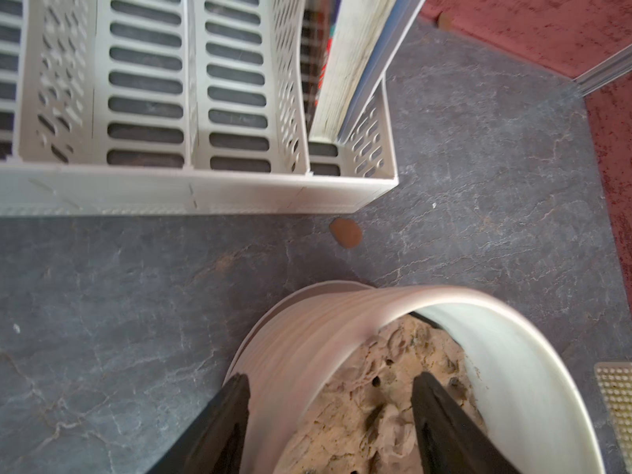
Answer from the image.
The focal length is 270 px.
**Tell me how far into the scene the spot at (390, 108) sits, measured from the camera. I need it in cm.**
Roughly 35.5 cm.

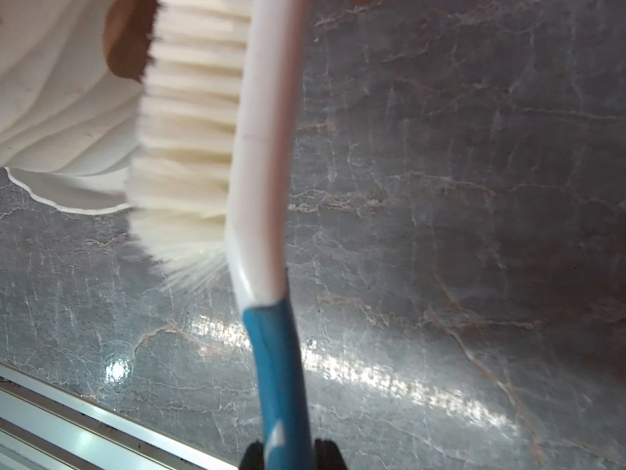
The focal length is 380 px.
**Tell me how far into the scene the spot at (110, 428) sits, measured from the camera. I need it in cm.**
Roughly 24.0 cm.

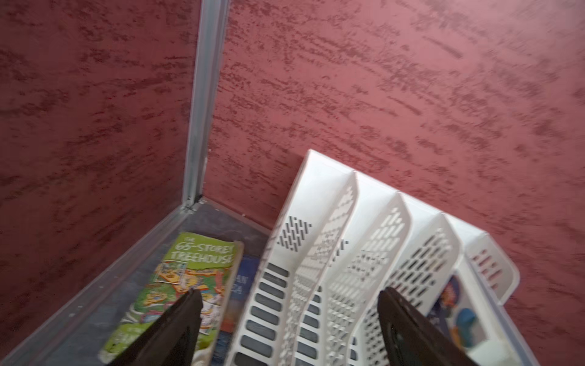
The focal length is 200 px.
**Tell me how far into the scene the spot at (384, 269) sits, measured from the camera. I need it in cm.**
Roughly 29.6 cm.

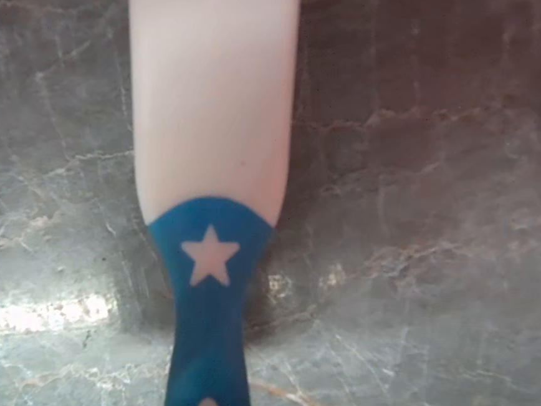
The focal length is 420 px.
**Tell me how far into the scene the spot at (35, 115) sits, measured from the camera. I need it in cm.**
Roughly 10.8 cm.

